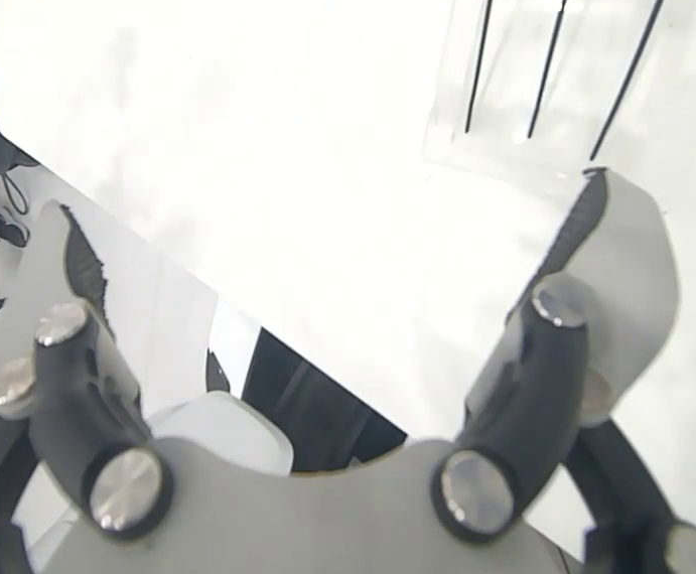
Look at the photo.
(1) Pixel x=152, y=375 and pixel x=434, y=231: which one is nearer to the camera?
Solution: pixel x=434, y=231
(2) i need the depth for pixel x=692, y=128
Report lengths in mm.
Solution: 206 millimetres
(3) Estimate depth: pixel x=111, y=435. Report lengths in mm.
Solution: 70 millimetres
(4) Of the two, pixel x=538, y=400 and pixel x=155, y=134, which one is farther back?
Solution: pixel x=155, y=134
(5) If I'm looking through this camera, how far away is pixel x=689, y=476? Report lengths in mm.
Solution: 271 millimetres
